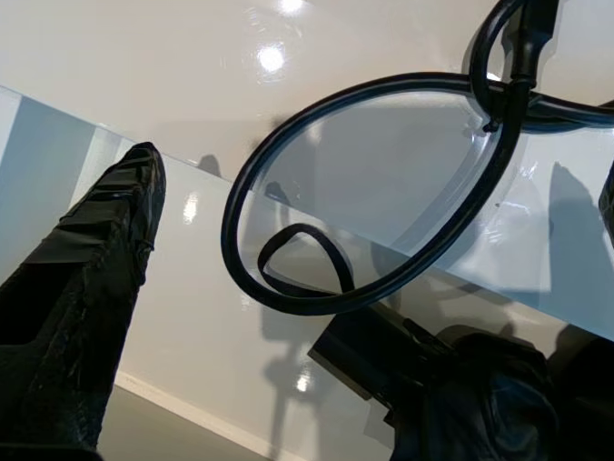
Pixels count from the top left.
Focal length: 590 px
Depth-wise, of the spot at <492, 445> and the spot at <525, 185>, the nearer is the spot at <525, 185>.
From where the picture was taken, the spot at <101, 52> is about one hundred seventy-seven millimetres away.
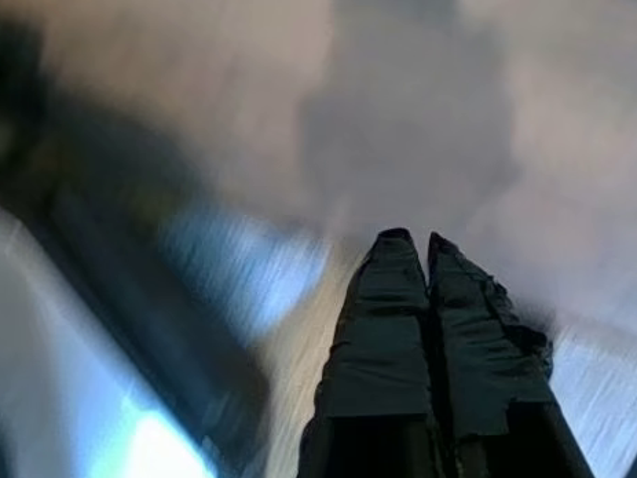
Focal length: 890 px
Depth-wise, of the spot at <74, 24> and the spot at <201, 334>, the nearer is the spot at <201, 334>.
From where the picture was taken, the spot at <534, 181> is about five hundred fifty-five millimetres away.
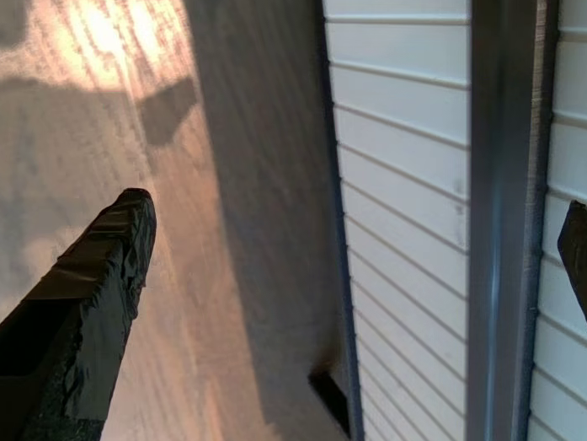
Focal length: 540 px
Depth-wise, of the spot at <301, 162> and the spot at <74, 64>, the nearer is the spot at <74, 64>.
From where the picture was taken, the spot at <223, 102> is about three hundred ninety-six millimetres away.
